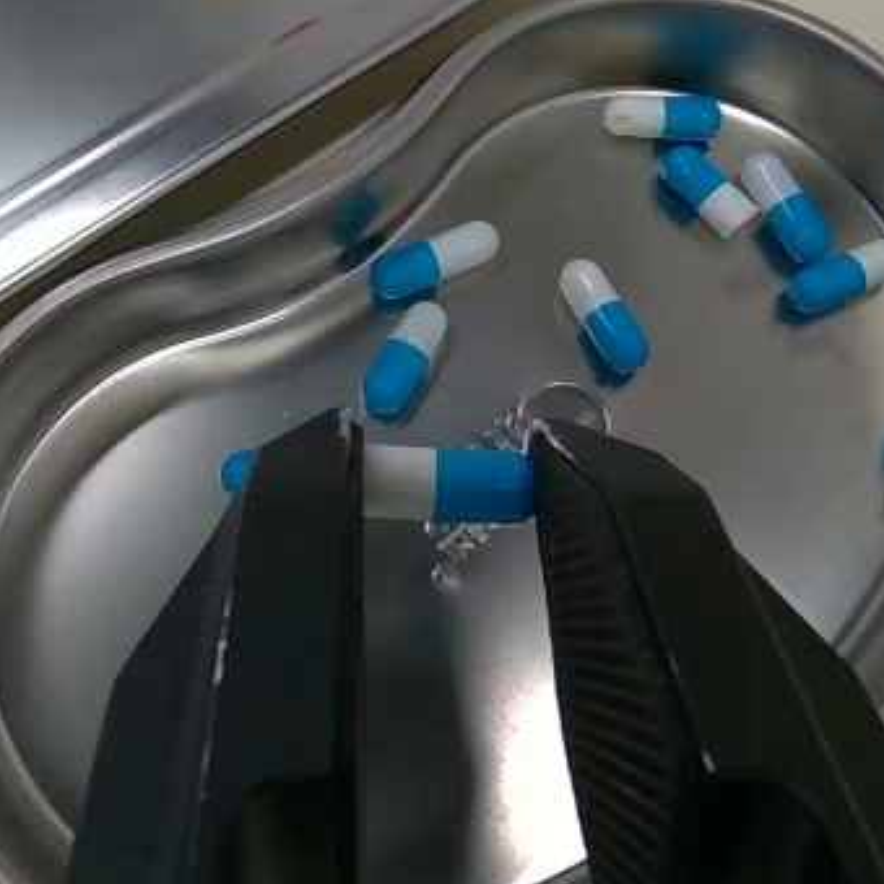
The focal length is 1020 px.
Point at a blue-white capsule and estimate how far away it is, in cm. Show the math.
Location: (399, 373)
Edge pixels: (375, 413), (439, 306)
Apparent size = √((439 − 375)² + (413 − 306)²) = 125 px
Real size ≈ 2.1 cm
Distance from the camera = focal length × real size / apparent size = 1020 × 2.1 / 125 = 17.1 cm
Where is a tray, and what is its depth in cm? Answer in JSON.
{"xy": [58, 497], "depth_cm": 16.0}
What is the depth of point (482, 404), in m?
0.17
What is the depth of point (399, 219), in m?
0.17
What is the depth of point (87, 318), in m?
0.15
